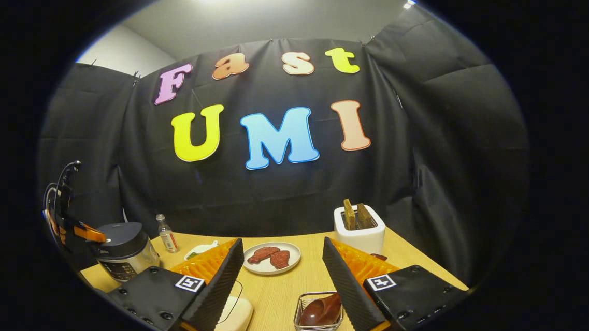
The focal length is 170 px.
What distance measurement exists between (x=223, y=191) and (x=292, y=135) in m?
0.45

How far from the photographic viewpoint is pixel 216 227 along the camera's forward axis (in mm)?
725

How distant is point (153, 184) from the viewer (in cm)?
69.0

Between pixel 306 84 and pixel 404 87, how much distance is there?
57.5 cm

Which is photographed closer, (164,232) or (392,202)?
(164,232)

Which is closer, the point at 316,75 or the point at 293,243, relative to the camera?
the point at 293,243

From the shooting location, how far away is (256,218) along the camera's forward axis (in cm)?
74.2

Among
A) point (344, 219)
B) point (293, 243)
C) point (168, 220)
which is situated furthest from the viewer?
point (168, 220)

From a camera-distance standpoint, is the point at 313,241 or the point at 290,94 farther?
the point at 290,94

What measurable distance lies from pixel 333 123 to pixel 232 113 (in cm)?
51.0

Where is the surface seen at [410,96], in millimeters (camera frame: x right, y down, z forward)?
(646, -440, 679)

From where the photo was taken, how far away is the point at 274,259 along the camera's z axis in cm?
45.4

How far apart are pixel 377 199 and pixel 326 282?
0.60 meters

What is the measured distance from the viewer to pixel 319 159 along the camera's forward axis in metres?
0.78

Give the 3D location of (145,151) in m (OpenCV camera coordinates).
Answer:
(-0.881, -0.111, 0.691)

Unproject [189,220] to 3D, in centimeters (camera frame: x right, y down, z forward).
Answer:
(-55.6, 32.8, 71.3)

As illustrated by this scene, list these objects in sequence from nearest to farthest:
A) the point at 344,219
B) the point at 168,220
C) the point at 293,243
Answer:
the point at 344,219 → the point at 293,243 → the point at 168,220

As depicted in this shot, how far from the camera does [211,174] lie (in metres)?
0.74

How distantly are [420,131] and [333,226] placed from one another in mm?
732

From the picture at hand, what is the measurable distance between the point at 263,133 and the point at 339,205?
53.7cm

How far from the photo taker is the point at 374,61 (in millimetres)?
844

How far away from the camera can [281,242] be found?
0.56 m

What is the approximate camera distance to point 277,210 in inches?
29.58
